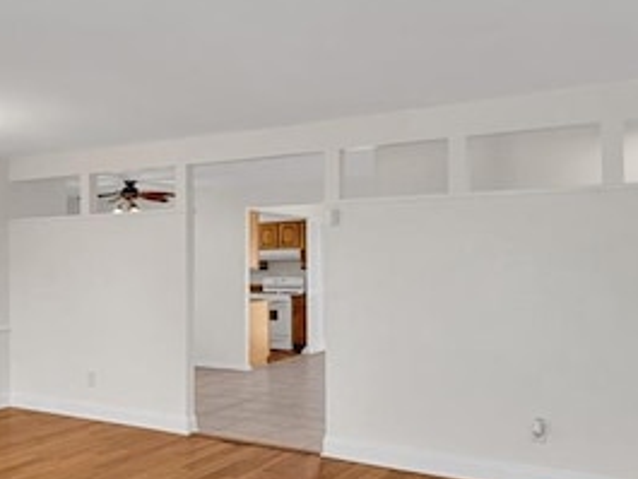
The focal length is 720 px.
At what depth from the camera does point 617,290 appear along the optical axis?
14.5 ft

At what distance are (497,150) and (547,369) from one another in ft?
4.50

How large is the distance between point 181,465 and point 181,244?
1.81m

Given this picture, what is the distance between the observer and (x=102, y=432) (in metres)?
5.48

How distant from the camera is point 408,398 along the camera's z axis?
486 centimetres

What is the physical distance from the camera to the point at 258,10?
3009 millimetres

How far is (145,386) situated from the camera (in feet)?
18.9

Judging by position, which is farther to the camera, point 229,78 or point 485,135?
point 485,135

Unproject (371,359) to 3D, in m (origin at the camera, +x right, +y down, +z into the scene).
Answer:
(0.32, 0.81, 4.97)

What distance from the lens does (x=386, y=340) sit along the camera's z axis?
4945mm

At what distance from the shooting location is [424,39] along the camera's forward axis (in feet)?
11.5

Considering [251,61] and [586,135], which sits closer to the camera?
[251,61]

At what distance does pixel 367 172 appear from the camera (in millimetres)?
8126

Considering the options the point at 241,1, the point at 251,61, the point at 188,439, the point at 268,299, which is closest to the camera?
the point at 241,1

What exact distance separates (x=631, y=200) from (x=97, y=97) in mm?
3060

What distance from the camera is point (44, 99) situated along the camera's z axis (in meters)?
4.20

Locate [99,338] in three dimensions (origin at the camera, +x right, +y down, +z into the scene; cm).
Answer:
(-189, 85, 597)

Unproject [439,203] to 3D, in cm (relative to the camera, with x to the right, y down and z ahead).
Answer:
(71, -22, 485)

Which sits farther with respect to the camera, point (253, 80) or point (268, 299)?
point (268, 299)

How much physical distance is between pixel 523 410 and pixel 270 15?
2826 millimetres

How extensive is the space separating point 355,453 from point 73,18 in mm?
3376

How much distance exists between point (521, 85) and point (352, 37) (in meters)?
1.40

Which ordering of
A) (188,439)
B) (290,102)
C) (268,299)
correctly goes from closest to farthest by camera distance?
(290,102), (188,439), (268,299)
